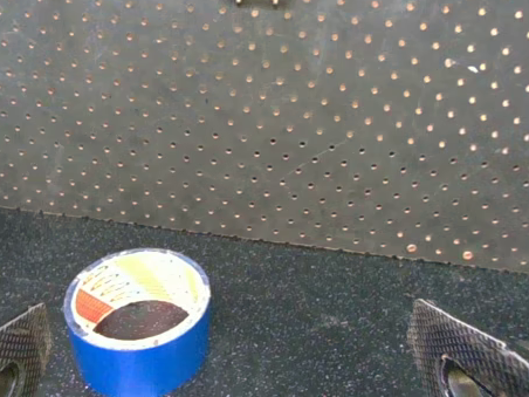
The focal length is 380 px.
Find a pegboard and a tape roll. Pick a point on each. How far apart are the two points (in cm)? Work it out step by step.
Pegboard: at (366, 117), depth ≈ 31.6 cm
Tape roll: at (137, 295), depth ≈ 29.9 cm
Gap in the image plane ≈ 23.4 cm
Depth gap = 31.6 - 29.9 = 1.7 cm
Total distance = sqrt(gap in the image plane^2 + depth gap^2) = sqrt(23.4^2 + 1.7^2) = 23.5 cm
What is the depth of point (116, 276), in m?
0.284
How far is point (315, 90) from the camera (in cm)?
31.3
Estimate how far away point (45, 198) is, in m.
0.396
